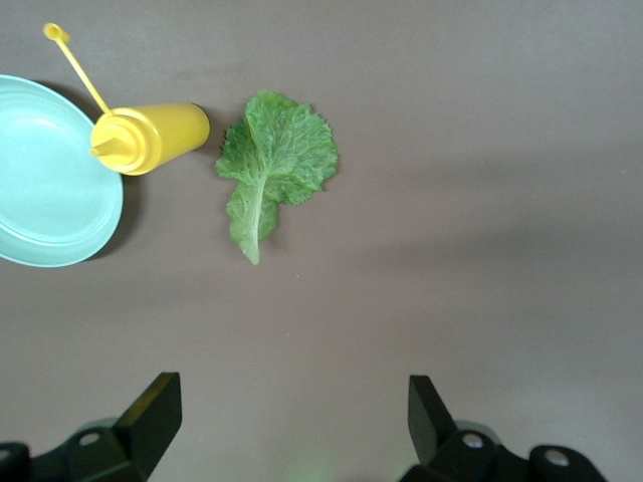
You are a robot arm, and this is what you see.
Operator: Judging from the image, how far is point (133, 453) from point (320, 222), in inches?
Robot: approx. 13.5 in
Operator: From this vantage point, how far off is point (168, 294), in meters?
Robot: approx. 0.473 m
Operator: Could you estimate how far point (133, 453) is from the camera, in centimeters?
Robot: approx. 11.3 cm
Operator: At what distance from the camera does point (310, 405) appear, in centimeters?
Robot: approx. 53.2 cm
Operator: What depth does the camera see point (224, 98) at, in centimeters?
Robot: approx. 39.5 cm
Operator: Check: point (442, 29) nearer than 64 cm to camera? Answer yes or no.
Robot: yes
